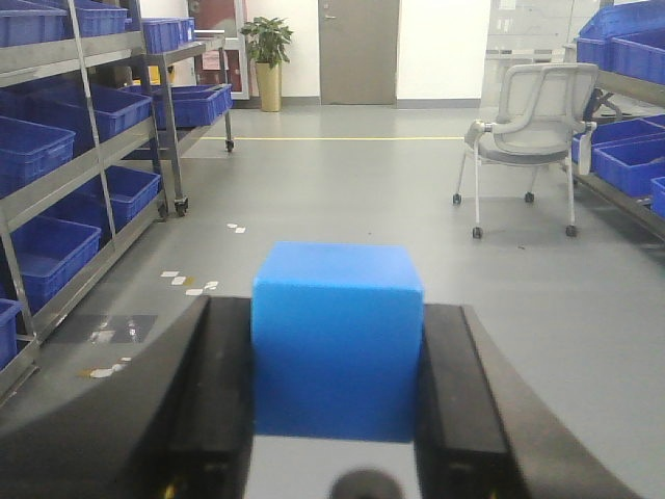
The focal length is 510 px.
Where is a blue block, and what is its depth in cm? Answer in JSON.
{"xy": [338, 307], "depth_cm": 9.4}
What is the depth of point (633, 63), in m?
2.396
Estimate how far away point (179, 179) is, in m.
2.811
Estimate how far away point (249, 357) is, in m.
0.096
